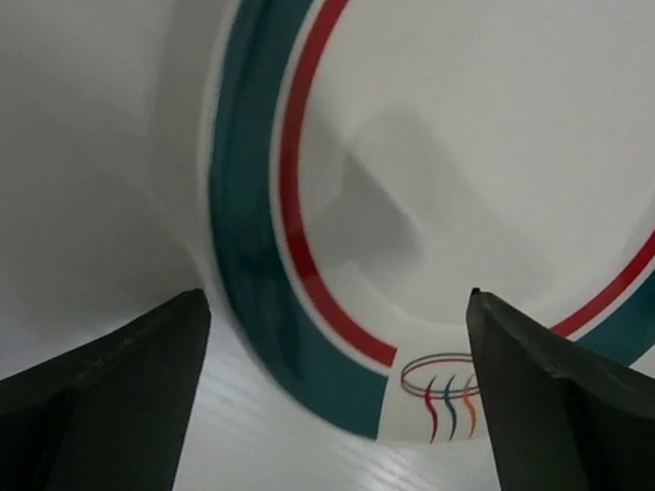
The spot at 271,218 vs the spot at 387,303: is the first one nearer the camera? (Y/N)
Y

Give the 3D distance separating the spot at 327,3 and the banded plate at 508,107. Use mm. A rough figure will do.
Around 64 mm

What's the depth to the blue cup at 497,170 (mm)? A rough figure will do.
Not in this picture

